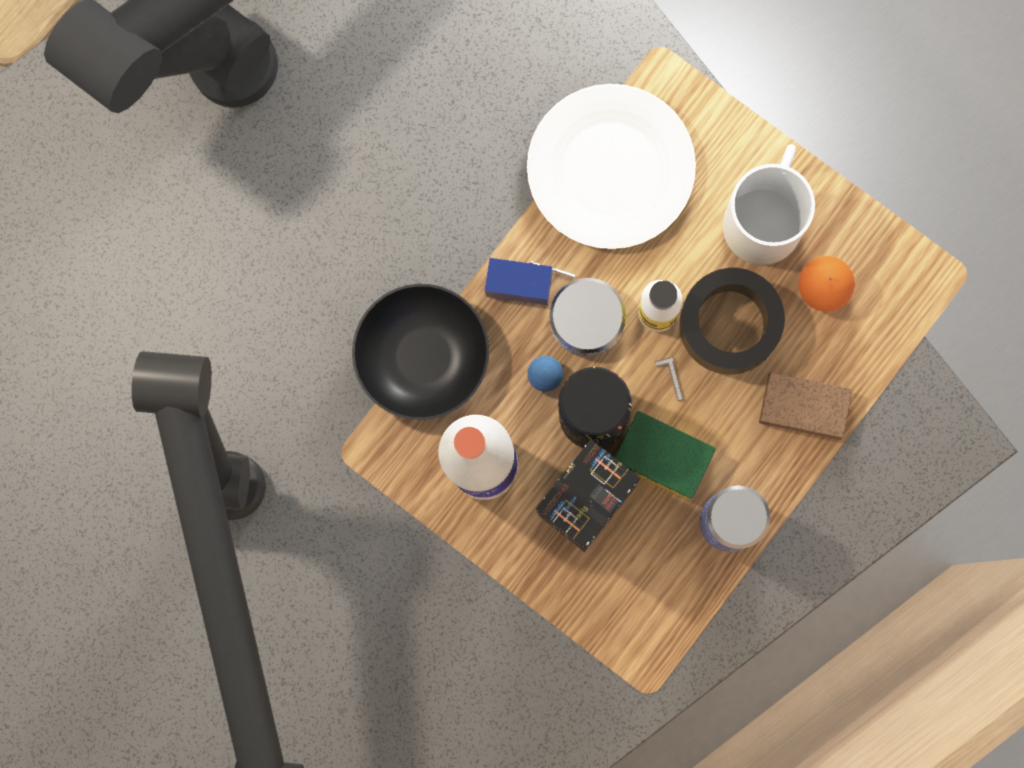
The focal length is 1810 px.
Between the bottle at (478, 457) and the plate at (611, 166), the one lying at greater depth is the plate.
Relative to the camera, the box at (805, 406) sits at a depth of 1.99 m.
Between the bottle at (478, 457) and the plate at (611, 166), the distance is 0.46 m.
